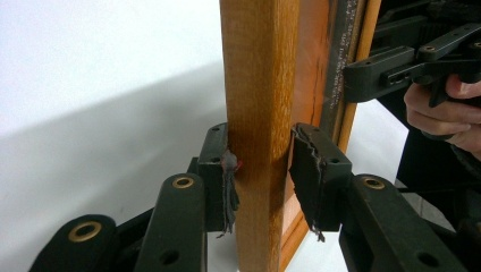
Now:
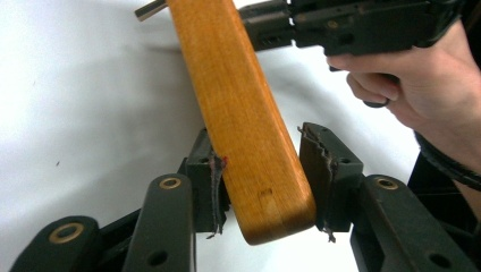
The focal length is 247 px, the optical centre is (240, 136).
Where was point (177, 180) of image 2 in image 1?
on the gripper
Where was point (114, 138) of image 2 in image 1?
[156, 184]
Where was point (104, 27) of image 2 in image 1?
[129, 94]
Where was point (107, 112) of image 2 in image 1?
[147, 164]
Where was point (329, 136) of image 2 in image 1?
on the gripper
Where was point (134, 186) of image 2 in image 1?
hidden
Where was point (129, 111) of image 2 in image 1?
[162, 160]
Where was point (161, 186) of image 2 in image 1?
on the gripper
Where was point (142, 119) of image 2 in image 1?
[173, 164]
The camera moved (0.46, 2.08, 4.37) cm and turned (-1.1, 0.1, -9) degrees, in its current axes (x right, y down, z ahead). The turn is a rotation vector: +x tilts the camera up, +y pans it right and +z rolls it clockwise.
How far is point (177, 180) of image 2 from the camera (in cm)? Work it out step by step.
Same point in image 1: it moves with the camera, so can't triangulate
Estimated depth ≈ 7.3 cm
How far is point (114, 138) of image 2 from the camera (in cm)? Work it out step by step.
Same point in image 1: (156, 184)
Lens distortion: small
With the camera's turn undone = (156, 184) rotated by (1.1, -0.1, 9) degrees = (150, 165)
Disparity in x = 150 - 114 = 36 px
Pixels from centre = 150 - 240 = -90 px
Depth = (focal length · move right - pixels from centre · move ahead) / disparity = (247 · 0.46 - (-90) · 4.37) / 36 = (113.62 - (-393.3)) / 36 = 506.92 / 36 = 14.1 cm
